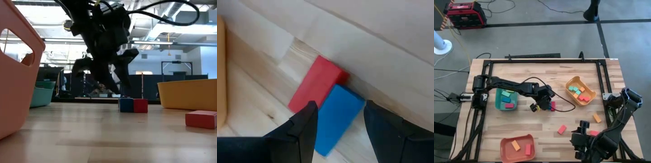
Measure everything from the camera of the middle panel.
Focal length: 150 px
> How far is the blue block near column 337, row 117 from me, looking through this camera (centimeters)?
12.6 cm
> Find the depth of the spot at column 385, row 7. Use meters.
0.148 m
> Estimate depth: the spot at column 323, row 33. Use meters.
0.169 m
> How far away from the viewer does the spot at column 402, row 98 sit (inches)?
5.3 in
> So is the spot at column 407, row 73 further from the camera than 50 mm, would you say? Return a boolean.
true
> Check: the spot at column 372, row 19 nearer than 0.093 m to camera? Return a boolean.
false
